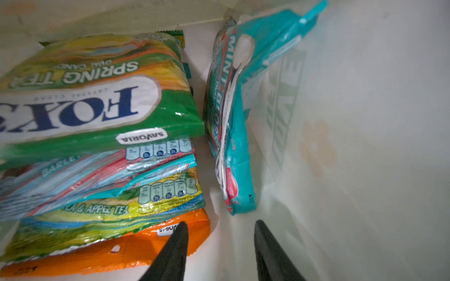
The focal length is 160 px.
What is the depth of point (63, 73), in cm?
11.1
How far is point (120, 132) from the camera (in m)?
0.096
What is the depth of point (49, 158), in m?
0.098
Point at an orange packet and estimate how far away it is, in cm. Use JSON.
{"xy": [71, 261], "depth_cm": 12.2}
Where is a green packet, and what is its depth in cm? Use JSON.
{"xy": [89, 221], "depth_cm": 12.2}
